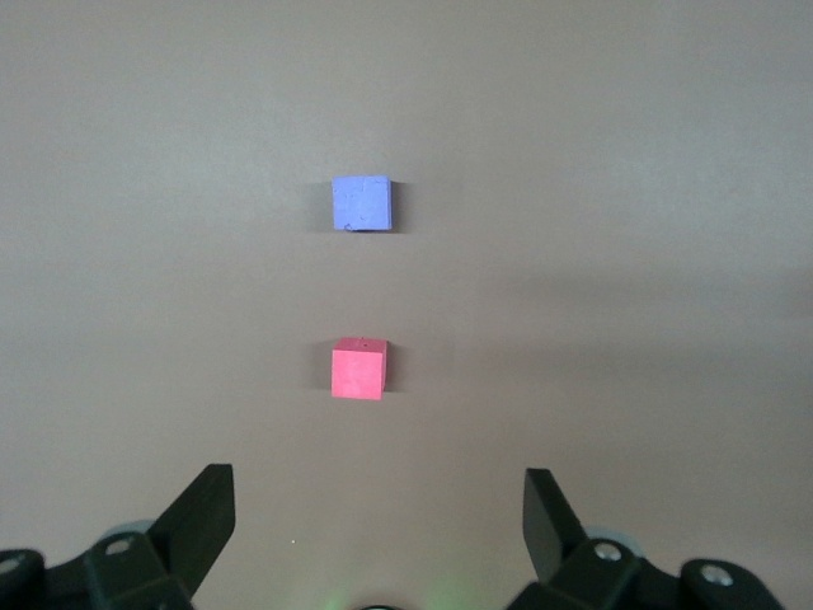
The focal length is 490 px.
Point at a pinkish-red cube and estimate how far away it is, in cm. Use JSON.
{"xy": [357, 369], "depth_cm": 58.5}
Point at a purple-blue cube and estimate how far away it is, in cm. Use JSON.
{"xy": [362, 202], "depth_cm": 55.0}
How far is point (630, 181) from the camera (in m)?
0.59
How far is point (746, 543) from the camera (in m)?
0.67
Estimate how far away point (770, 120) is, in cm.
57.4
